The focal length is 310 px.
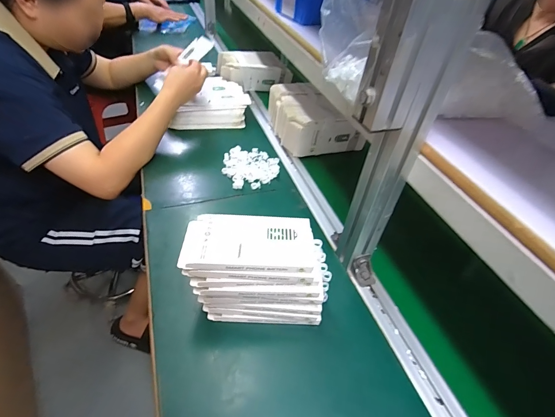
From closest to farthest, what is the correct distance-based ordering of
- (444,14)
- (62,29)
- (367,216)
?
(444,14) < (367,216) < (62,29)

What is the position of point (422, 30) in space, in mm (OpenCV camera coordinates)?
(121, -149, 262)

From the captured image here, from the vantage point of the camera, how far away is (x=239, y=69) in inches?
34.00

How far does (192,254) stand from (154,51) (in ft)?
2.18

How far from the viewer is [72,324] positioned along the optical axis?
1.08 meters

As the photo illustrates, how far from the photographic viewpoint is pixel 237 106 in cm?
77.7

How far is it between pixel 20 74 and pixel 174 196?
12.10 inches

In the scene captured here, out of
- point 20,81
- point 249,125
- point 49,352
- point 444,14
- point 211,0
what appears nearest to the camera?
point 444,14

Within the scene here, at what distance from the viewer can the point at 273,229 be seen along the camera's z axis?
0.38 m

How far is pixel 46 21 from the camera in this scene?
563 millimetres

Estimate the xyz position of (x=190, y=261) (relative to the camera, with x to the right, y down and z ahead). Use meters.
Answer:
(-0.096, 0.058, 0.343)

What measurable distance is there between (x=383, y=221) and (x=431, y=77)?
0.660ft

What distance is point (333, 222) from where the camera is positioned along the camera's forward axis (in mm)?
574

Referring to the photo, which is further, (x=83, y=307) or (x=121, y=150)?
(x=83, y=307)

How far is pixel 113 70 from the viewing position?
0.89 m

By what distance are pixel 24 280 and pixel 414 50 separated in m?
1.45

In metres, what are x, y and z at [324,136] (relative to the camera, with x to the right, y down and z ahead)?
(0.103, -0.158, 0.684)

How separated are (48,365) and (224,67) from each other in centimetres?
112.5

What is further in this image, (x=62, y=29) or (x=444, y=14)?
(x=62, y=29)

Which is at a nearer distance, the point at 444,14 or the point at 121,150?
the point at 444,14

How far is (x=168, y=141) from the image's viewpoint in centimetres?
69.3

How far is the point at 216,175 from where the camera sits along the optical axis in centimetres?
63.9

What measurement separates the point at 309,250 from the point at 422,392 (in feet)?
0.75
